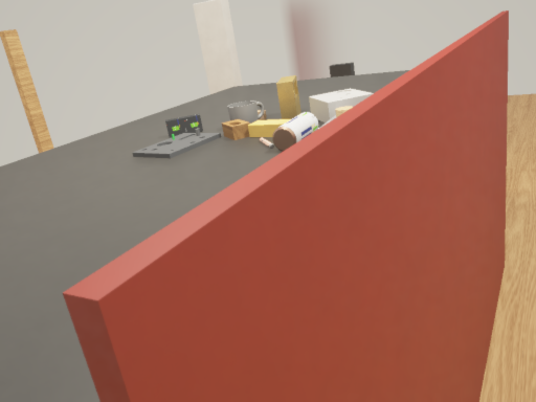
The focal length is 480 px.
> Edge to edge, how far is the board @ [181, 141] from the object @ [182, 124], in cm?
2.7 cm
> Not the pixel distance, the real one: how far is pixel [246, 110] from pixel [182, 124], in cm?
19.2 cm
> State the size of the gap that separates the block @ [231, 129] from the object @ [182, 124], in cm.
12.7 cm
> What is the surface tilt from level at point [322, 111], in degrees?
90°
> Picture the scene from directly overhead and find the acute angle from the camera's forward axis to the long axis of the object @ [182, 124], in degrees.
81°
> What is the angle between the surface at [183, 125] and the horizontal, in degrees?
90°
